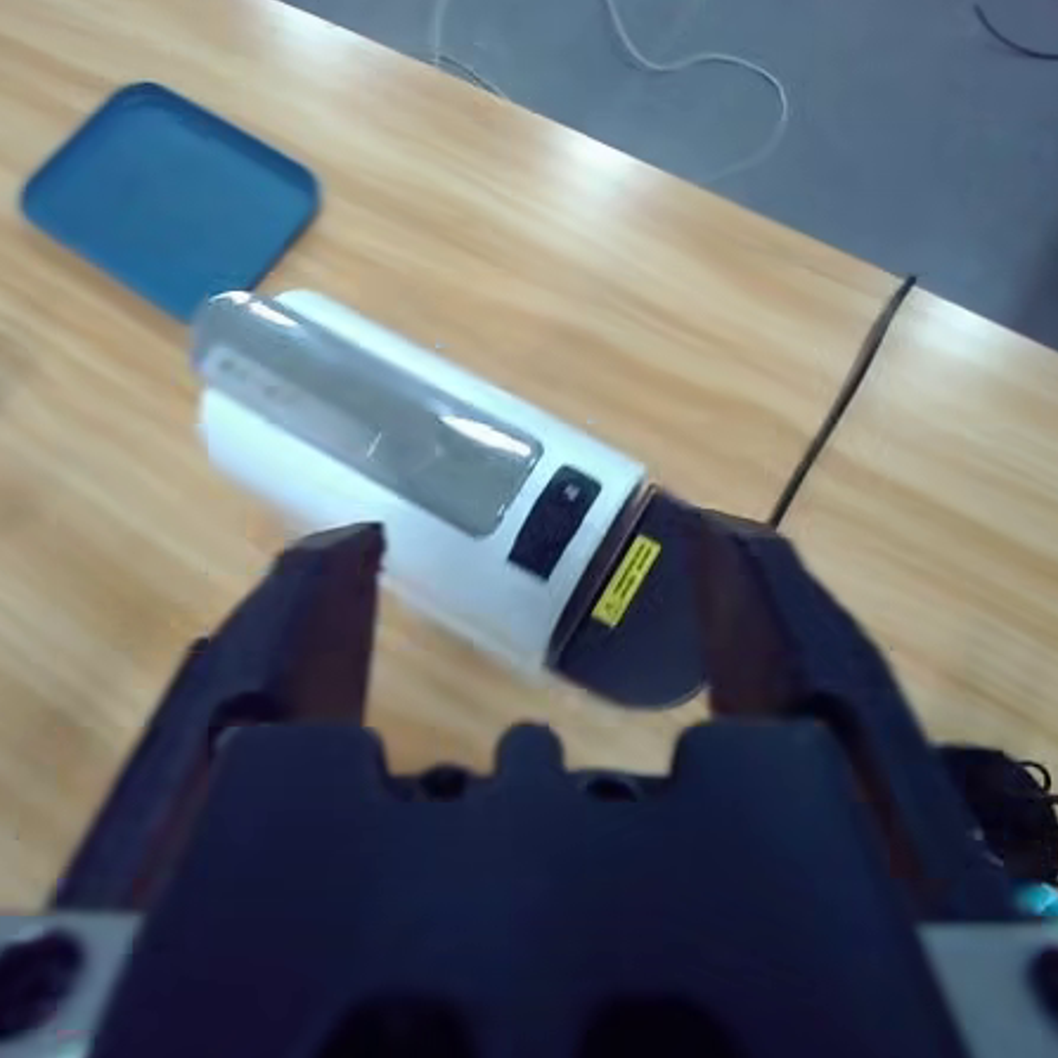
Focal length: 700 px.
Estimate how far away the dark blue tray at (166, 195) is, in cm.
62.8
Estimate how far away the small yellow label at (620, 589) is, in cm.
33.9
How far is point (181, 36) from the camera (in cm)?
64.6
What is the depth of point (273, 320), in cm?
31.2
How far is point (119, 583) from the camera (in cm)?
52.0
